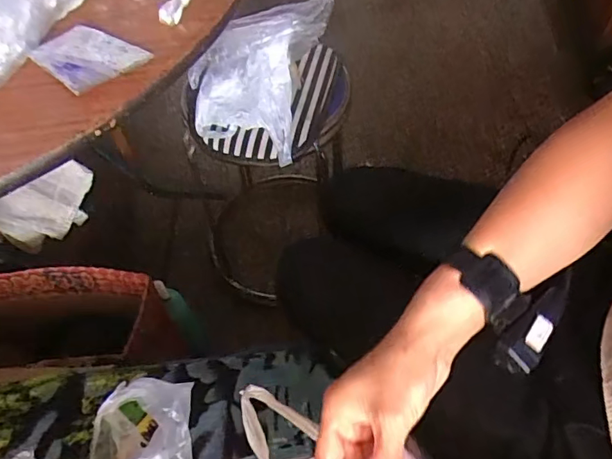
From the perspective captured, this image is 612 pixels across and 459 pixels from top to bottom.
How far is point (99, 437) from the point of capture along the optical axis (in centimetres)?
52.2

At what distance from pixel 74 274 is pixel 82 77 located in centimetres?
43.8

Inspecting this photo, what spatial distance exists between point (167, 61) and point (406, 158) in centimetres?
106.5

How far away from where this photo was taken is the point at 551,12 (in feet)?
5.04

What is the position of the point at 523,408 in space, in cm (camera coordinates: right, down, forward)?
(18.2, 15.0, 42.6)

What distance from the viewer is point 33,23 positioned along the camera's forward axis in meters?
0.43

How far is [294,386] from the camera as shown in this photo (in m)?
0.57

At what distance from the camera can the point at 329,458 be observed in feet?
1.22

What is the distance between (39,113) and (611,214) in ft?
1.51

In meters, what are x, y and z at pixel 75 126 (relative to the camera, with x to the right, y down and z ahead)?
(-0.182, -0.081, 0.400)

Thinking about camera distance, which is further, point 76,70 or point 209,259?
point 209,259

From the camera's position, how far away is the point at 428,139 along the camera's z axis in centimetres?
141.1

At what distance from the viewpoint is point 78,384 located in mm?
579

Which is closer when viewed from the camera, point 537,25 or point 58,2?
point 58,2

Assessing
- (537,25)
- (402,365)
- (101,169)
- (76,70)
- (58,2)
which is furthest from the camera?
(537,25)

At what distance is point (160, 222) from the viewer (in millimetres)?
1234

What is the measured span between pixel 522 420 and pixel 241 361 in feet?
1.08

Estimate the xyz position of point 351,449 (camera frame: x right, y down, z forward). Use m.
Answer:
(0.035, 0.170, 0.392)

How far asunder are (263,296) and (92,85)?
0.77 m

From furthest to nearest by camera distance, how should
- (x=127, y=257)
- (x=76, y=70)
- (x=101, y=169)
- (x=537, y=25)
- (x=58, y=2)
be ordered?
(x=537, y=25)
(x=127, y=257)
(x=101, y=169)
(x=58, y=2)
(x=76, y=70)

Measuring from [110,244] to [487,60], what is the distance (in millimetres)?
1185

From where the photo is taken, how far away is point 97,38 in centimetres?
44.9

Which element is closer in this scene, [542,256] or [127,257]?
[542,256]
